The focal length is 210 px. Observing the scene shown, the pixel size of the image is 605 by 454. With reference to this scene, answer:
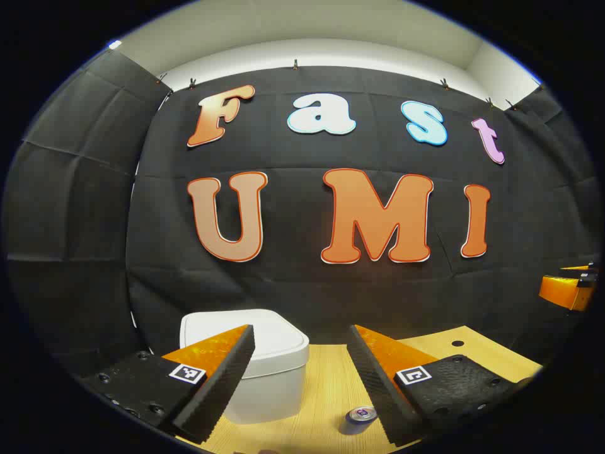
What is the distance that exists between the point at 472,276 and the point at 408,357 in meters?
0.832

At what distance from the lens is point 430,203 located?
603mm

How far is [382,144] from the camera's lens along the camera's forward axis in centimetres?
60.6

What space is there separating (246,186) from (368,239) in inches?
16.74

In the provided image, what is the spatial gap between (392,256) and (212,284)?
637 millimetres

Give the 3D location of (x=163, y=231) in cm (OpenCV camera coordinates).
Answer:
(-54.0, 1.3, 65.3)

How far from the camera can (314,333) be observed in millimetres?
666

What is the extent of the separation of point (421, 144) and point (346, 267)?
0.594 meters

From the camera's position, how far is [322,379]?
0.451 metres

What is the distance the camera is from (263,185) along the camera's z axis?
1.982ft

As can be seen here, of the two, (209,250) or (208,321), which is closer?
(208,321)

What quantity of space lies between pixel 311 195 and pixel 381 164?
263 mm

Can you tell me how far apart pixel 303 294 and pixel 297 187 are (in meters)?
0.403

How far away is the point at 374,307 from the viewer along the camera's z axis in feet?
2.070

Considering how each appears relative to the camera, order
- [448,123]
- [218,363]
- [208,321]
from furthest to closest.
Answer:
[448,123], [208,321], [218,363]

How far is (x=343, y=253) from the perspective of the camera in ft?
2.011

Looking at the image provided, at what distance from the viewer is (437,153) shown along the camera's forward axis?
0.603m

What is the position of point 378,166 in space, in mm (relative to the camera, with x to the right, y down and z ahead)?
(249, -227, 606)

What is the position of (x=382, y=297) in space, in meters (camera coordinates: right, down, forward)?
(0.281, 0.278, 0.625)

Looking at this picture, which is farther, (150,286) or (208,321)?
(150,286)

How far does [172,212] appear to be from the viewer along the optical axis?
0.669m

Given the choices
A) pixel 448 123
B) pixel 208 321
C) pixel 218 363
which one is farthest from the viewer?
pixel 448 123
